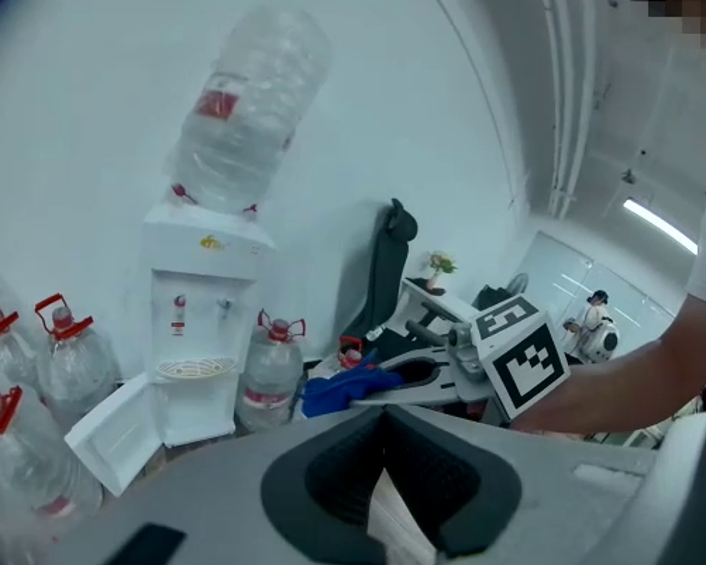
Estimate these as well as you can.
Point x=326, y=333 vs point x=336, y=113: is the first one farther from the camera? Yes
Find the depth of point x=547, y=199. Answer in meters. 2.59 metres
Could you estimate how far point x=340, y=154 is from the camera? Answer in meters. 0.82 metres
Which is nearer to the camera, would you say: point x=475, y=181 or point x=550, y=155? Point x=475, y=181
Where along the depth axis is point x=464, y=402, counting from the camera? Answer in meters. 0.13 metres
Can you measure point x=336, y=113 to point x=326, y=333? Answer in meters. 1.11 metres
